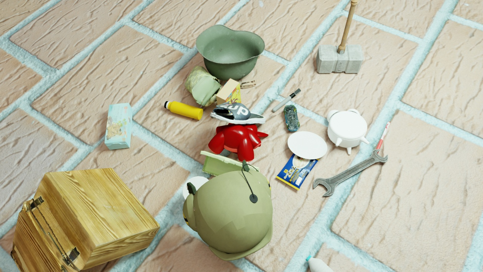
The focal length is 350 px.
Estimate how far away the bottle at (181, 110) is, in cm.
128.3
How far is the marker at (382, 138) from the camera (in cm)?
119.6
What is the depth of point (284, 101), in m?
1.29
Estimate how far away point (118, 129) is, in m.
1.23
